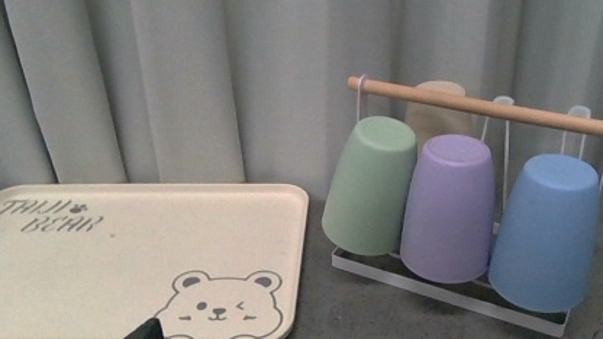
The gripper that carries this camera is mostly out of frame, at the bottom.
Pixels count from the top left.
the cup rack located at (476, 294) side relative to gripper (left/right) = right
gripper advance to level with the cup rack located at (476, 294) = 13.0 in
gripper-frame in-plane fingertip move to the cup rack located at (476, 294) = 4.3 in to the right and 10.2 in down
